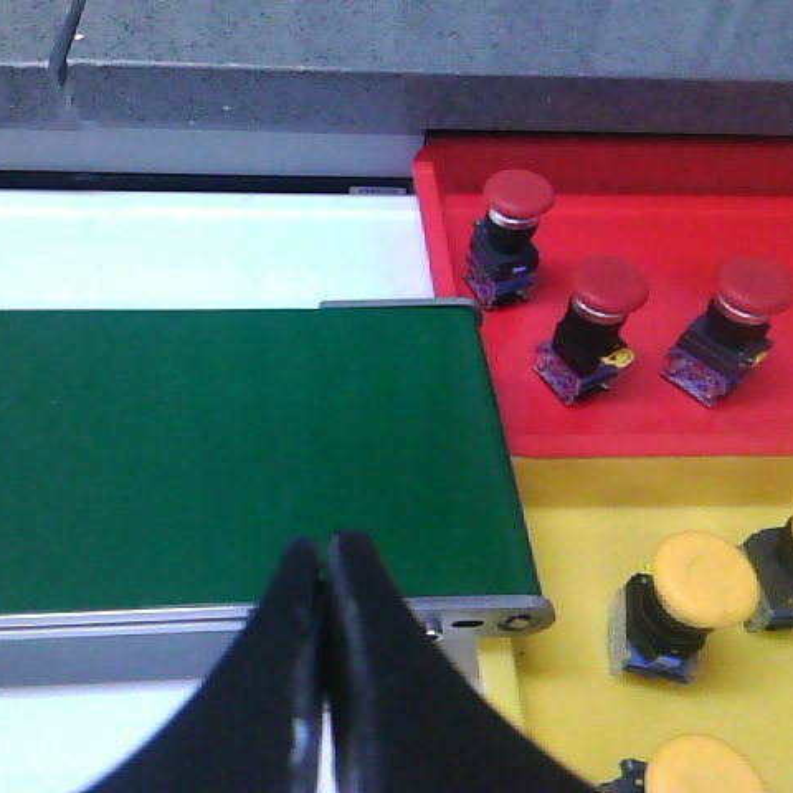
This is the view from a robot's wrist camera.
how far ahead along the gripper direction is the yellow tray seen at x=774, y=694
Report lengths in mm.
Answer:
182
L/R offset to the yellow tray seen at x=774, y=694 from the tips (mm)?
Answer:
187 right
